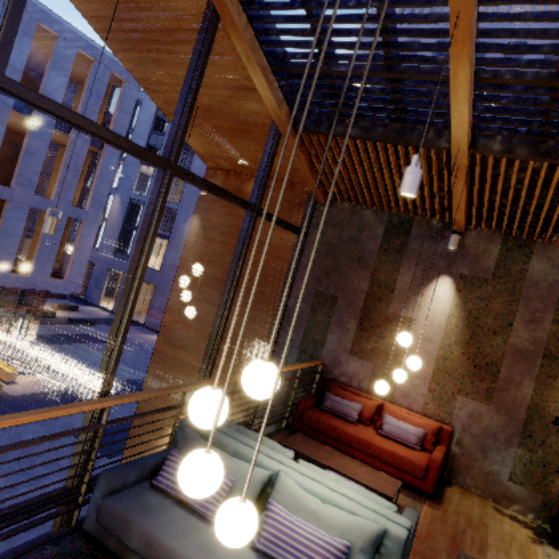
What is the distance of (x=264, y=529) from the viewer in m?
3.39

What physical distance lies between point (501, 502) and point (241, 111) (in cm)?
759

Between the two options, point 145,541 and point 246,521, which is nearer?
point 246,521

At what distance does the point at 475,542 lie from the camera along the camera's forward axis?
5.32 m

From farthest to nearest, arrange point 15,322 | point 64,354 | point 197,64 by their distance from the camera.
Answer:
point 15,322, point 64,354, point 197,64

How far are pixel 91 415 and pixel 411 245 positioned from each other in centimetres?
568

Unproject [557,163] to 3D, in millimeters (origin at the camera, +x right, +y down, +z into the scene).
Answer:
(3387, -1422, 4979)

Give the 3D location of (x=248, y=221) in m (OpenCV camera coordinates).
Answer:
(-0.48, -0.94, 6.83)

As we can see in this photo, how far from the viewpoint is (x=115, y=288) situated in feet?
151

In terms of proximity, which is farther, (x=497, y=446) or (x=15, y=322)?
(x=15, y=322)

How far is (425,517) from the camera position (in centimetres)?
562

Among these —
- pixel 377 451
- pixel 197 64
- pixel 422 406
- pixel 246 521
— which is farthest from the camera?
pixel 422 406

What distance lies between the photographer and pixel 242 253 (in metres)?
6.82

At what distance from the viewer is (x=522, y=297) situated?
22.1ft

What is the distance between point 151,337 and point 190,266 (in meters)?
26.6

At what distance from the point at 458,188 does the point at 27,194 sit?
20753mm

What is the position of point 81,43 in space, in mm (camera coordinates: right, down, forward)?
(-9555, -11514, 20801)

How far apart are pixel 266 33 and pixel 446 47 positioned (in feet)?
7.22

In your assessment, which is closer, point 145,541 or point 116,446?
point 145,541

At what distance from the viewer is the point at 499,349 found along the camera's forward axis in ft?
22.3

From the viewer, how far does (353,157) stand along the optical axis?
6746 mm

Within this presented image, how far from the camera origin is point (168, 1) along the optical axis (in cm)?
558

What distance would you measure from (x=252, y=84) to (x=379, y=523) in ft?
19.4
